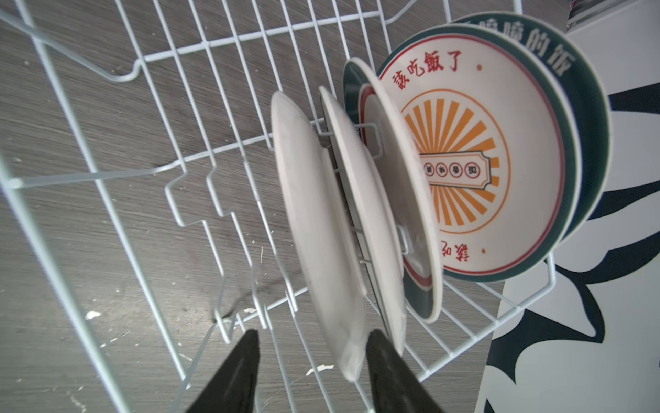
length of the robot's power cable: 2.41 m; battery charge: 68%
Input: What's the range from the camera to the point at (91,114)?
Output: 20 centimetres.
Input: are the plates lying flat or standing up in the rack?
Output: standing up on edge
Input: Give the depth of the point at (444,62) relative to the camera.
Output: 15 centimetres.
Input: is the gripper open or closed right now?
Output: the gripper is open, with a gap between its two dark fingers.
Input: Of the two, the point at (517,198) and the point at (563,96), which is closest to the camera?
Output: The point at (563,96).
Input: camera to the orange sunburst plate at (464,160) distance pls
Output: 16 centimetres.
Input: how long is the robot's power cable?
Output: the power cable is 2.41 m long.
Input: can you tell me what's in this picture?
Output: a white wire rack holds several plates, some decorated with chinese writing and dark green rims, with two dark gripper fingers at the bottom edge.
